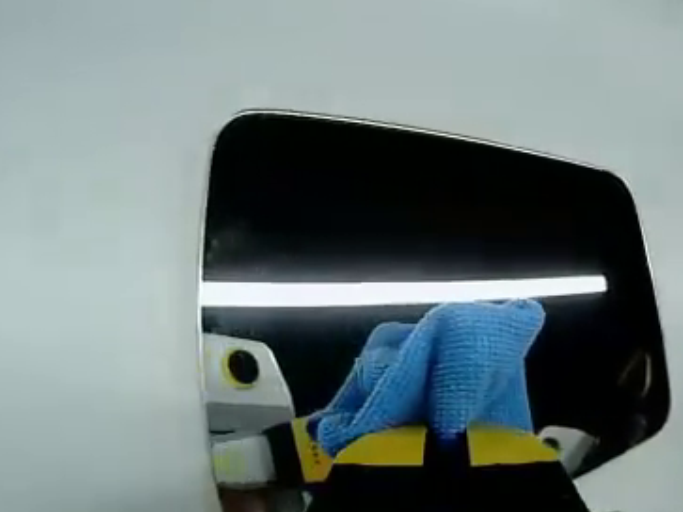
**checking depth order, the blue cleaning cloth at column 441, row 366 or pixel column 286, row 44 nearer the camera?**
The blue cleaning cloth at column 441, row 366

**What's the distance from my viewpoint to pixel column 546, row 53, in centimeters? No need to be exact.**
23 cm

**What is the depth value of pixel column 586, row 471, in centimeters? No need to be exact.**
14 cm

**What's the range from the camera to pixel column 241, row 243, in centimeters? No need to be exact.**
13 cm

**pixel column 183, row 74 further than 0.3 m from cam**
No

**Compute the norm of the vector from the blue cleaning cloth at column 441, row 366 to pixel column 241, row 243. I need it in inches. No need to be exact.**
3 in

